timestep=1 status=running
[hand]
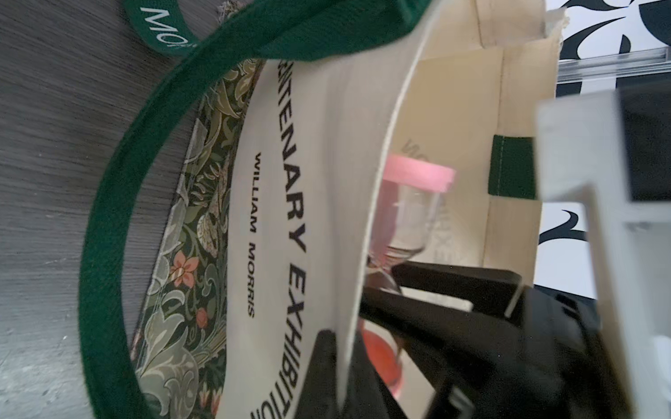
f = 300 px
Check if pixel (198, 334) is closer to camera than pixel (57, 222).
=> No
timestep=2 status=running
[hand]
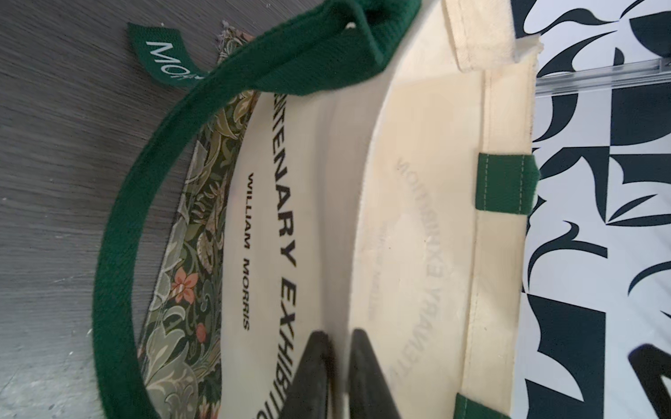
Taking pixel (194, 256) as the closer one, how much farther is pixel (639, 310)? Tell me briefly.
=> By about 34.1 centimetres.
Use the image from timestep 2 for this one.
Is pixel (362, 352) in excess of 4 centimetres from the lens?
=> Yes
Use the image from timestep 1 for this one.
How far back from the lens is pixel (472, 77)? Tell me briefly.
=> Somewhere near 20.1 centimetres.
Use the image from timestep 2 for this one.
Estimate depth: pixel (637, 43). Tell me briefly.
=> Pixel (637, 43) sits about 58.2 centimetres away.
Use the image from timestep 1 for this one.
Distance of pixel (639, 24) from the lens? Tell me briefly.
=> Somewhere near 56.0 centimetres.
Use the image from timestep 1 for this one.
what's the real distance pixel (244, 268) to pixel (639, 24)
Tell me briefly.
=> Estimated: 83.7 centimetres.
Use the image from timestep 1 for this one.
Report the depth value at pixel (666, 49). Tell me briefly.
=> About 58.3 centimetres from the camera.
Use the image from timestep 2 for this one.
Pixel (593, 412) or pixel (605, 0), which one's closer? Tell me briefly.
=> Pixel (605, 0), by the look of it.
